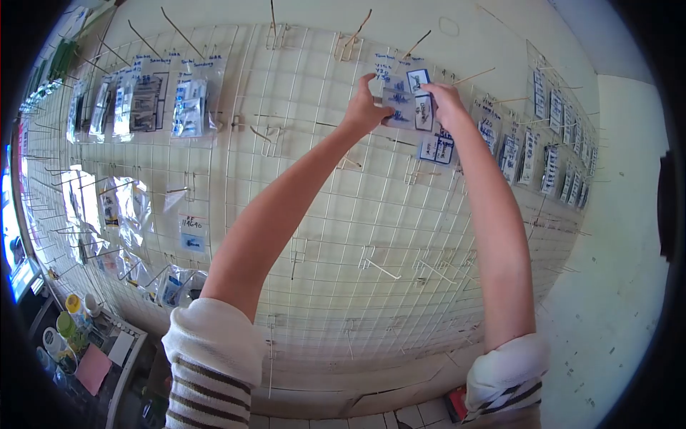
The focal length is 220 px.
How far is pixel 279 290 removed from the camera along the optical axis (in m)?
0.546

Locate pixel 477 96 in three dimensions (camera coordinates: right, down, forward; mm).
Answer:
(346, -278, 426)

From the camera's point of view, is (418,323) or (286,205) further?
(418,323)

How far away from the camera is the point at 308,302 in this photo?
582 mm

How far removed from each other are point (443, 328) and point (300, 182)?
90.7cm

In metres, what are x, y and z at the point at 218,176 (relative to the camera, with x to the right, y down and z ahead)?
(-0.267, -0.066, 0.426)

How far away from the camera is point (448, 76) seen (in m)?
0.404

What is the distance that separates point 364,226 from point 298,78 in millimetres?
366

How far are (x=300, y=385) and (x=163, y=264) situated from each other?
2.724ft

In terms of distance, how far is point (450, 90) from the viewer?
0.956 feet

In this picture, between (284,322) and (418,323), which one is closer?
(284,322)

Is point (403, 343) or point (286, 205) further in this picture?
point (403, 343)

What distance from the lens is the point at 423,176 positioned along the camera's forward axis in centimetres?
49.1

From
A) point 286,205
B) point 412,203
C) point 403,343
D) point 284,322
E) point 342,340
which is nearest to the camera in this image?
point 286,205

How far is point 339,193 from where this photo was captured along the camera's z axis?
1.598 feet

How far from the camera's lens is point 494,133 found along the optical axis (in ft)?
1.497

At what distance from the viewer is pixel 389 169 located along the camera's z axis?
1.560ft

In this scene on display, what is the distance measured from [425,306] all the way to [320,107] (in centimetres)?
70.4

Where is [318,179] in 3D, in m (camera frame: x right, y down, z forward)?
(-0.025, -0.032, 0.256)

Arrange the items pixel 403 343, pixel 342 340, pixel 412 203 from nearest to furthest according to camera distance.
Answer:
pixel 412 203 < pixel 342 340 < pixel 403 343

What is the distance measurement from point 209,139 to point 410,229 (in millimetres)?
519

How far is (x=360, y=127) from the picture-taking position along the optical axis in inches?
11.10

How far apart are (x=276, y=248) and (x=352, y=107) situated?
21.7 centimetres
